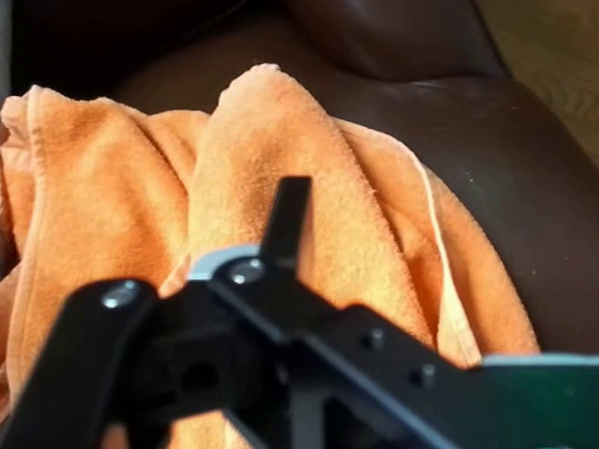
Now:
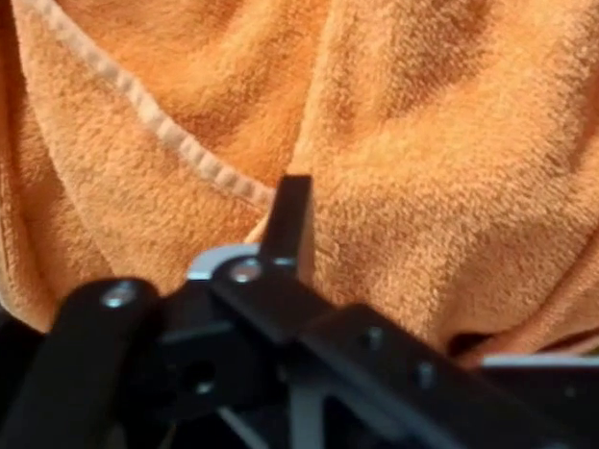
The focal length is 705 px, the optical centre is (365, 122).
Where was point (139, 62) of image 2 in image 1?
out of view
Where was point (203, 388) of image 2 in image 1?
on the gripper
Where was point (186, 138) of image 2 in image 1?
out of view
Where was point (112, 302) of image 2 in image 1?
on the gripper
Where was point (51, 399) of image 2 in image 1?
on the gripper
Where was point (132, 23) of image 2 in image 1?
out of view
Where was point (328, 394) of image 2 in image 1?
on the gripper
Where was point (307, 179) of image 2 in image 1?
on the gripper
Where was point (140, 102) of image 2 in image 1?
out of view
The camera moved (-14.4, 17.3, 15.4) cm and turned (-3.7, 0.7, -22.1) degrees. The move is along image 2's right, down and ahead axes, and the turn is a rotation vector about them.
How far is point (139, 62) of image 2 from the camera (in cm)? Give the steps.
In image 1: out of view, so can't triangulate
Depth by eye ~ 24.7 cm
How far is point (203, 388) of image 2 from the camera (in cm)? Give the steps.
In image 1: it moves with the camera, so can't triangulate
Depth by eye ~ 11.5 cm
